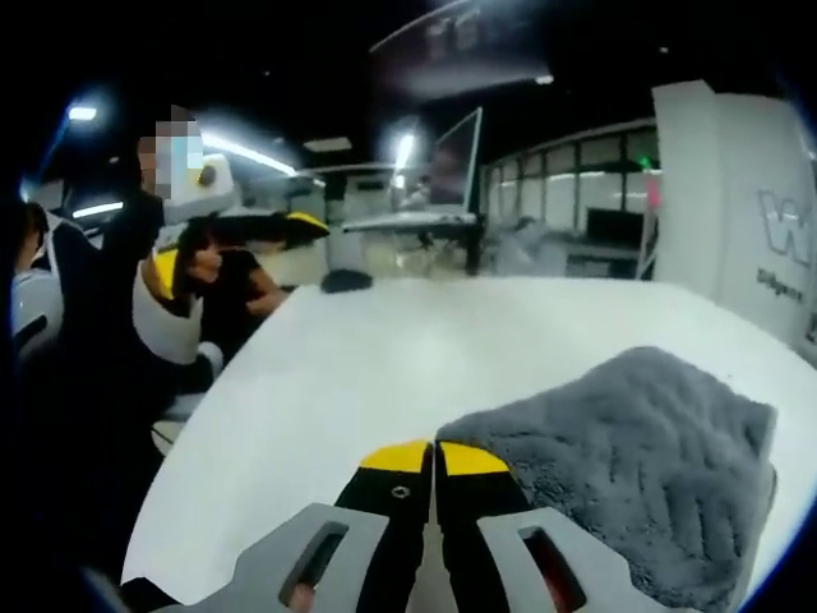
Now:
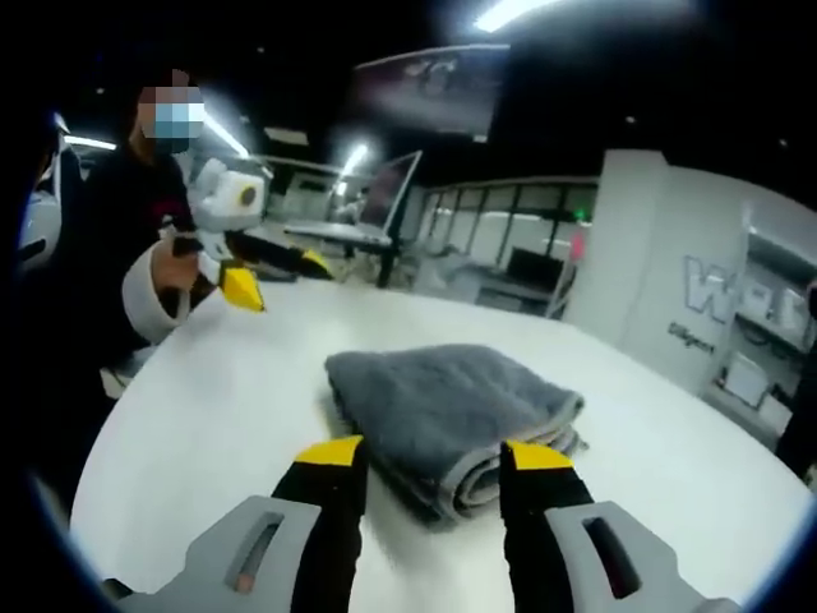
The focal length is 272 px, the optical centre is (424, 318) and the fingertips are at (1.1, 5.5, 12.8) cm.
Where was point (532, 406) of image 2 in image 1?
[731, 437]
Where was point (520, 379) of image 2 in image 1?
[710, 395]
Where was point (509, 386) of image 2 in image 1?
[702, 409]
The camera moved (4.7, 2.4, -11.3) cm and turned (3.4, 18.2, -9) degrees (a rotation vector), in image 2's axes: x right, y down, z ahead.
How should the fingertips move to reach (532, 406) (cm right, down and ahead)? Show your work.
Same point in image 1: (731, 437)
Lens distortion: too large to triangulate
Depth by eye ≈ 22.4 cm
Right of the camera ≈ 9.8 cm
Down from the camera ≈ 8.1 cm
Offset = (right, down, depth) − fingertips = (9.8, 8.1, 22.4) − (1.1, 5.5, 12.8) = (8.7, 2.6, 9.6) cm
If I closed now, would that point be between the fingertips? no
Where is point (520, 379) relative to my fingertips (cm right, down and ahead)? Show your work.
Same point in image 1: (710, 395)
Lens distortion: too large to triangulate
Depth by eye ≈ 26.4 cm
Right of the camera ≈ 9.9 cm
Down from the camera ≈ 6.4 cm
Offset = (right, down, depth) − fingertips = (9.9, 6.4, 26.4) − (1.1, 5.5, 12.8) = (8.8, 0.9, 13.6) cm
If I closed now, would that point be between the fingertips? no
